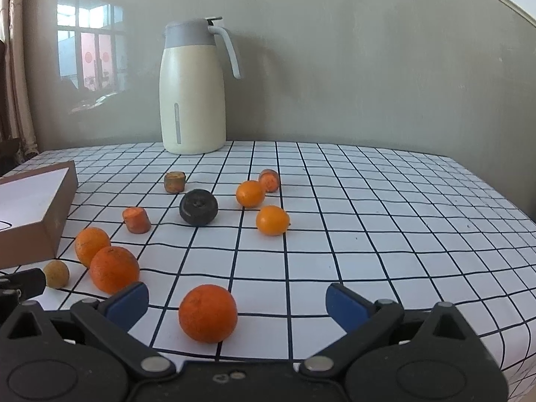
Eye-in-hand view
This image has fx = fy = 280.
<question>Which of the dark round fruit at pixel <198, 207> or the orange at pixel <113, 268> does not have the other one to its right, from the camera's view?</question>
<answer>the dark round fruit</answer>
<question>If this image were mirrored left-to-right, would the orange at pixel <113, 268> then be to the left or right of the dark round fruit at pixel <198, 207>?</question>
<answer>right</answer>
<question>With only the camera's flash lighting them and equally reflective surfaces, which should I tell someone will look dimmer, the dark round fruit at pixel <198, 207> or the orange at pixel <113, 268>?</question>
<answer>the dark round fruit</answer>
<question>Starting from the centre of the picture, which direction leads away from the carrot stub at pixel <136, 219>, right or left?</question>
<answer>right</answer>
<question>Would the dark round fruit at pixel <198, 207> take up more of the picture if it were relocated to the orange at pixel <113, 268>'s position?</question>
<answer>yes</answer>
